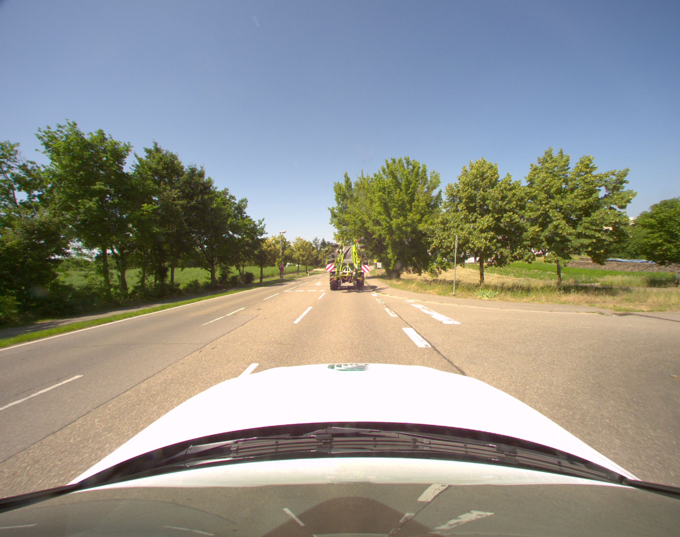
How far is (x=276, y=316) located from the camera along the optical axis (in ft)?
26.3

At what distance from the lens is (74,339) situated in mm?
5795

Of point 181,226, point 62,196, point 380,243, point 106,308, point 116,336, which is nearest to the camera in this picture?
point 116,336

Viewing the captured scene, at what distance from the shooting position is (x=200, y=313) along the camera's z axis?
900 centimetres

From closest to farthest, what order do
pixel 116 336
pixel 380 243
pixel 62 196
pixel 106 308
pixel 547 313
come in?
pixel 116 336, pixel 547 313, pixel 62 196, pixel 106 308, pixel 380 243

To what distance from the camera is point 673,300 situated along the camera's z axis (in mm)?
10534

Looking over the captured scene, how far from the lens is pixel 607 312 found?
9054mm

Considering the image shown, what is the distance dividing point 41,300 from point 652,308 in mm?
24918

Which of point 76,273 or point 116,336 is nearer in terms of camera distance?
point 116,336

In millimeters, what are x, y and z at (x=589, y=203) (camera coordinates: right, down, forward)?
(13544, -3471, 14068)

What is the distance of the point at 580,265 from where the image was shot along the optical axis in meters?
50.3

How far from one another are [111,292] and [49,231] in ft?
14.9

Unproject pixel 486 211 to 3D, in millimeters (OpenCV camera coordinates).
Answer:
(9819, -3780, 17604)

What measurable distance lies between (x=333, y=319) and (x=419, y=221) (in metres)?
20.6

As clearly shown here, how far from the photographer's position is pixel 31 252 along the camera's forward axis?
10.8m

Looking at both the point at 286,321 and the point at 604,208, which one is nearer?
the point at 286,321

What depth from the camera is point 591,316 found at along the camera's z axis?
26.3 feet

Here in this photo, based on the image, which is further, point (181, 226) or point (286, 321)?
point (181, 226)

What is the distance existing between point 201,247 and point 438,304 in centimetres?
2387

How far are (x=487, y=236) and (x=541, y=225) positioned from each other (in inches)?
210

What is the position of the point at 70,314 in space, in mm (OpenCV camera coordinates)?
(-12771, 2202, 11860)

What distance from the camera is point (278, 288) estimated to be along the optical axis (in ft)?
63.0

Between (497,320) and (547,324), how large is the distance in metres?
1.15
